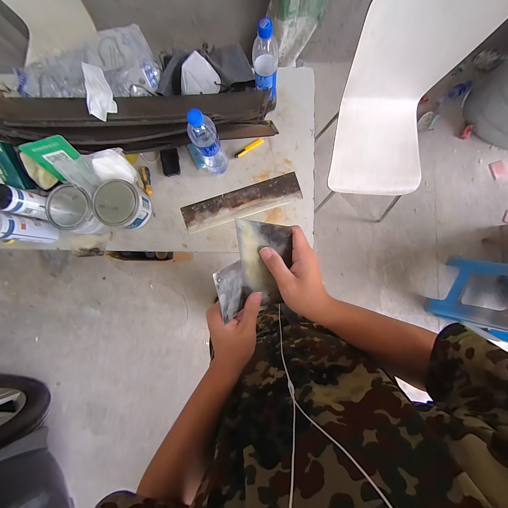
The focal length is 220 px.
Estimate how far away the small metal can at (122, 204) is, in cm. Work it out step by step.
Endpoints: (92, 204), (151, 204)
Actual size ≈ 17.5 cm
Size in pixels = 151 - 92 = 59 px
Depth = focal length × actual size / size in pixels = 220 × 17.5 / 59 = 65.3 cm
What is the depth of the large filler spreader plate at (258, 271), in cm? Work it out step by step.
Endpoints: (263, 222), (263, 305)
Actual size ≈ 11.8 cm
Size in pixels = 305 - 222 = 83 px
Depth = focal length × actual size / size in pixels = 220 × 11.8 / 83 = 31.3 cm
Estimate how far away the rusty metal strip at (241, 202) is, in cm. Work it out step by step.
Endpoints: (183, 221), (298, 185)
Actual size ≈ 37.0 cm
Size in pixels = √((298 - 183)² + (221 - 185)²) = 121 px
Depth = focal length × actual size / size in pixels = 220 × 37.0 / 121 = 67.3 cm
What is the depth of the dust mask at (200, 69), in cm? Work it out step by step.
Endpoints: (195, 50), (195, 94)
Actual size ≈ 12.3 cm
Size in pixels = 94 - 50 = 44 px
Depth = focal length × actual size / size in pixels = 220 × 12.3 / 44 = 61.5 cm
